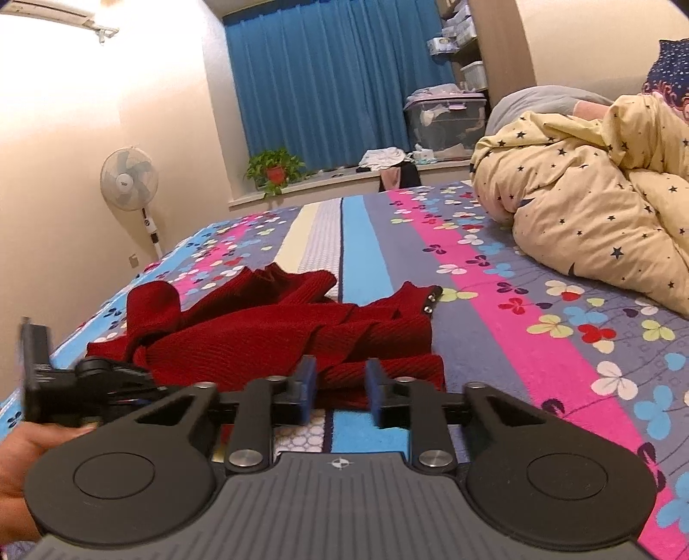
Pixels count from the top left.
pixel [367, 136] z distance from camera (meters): 2.40
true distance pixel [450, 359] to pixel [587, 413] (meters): 0.20
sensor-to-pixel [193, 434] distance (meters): 0.06
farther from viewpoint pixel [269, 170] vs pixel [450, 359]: pixel [269, 170]
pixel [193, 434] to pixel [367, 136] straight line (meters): 2.67
